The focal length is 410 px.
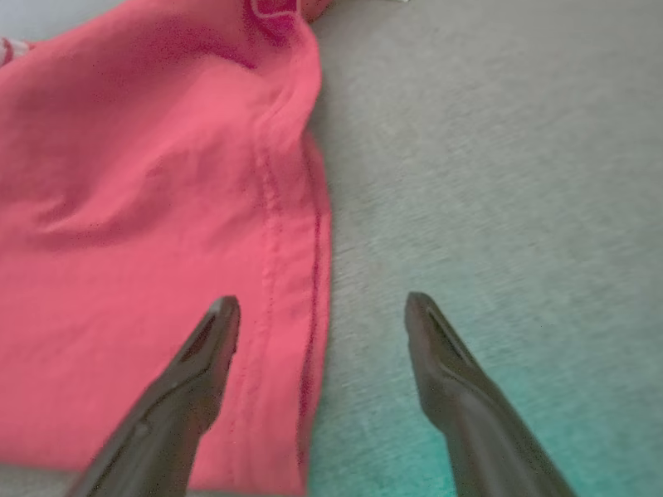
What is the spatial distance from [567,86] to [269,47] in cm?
13.6

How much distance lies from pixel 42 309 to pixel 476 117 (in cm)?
18.5

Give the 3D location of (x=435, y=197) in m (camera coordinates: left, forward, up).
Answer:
(-0.038, 0.154, 0.019)

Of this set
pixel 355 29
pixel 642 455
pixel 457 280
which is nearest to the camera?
pixel 642 455

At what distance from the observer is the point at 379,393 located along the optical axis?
0.381ft

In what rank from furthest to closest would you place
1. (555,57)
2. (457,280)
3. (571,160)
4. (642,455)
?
(555,57) → (571,160) → (457,280) → (642,455)

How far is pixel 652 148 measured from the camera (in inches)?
5.90

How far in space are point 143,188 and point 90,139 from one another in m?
0.041

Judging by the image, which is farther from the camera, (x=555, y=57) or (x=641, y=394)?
(x=555, y=57)

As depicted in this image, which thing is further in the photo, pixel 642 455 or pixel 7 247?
pixel 7 247

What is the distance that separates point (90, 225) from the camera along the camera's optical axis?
0.155 metres

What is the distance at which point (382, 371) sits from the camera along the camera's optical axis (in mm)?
120

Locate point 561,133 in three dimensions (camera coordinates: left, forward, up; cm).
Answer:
(-8.8, 16.1, 4.4)

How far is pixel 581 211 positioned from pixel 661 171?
0.034 m

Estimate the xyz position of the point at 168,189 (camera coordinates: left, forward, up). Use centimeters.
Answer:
(6.3, 15.6, 2.3)

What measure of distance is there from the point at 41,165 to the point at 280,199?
0.331 ft

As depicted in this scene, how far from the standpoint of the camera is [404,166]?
0.544 feet

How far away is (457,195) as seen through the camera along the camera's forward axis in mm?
152

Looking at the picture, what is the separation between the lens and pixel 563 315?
4.72 inches

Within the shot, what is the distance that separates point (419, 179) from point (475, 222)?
1.14 inches

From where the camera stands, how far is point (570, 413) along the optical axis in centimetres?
10.5

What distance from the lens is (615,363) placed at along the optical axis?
11.0 cm
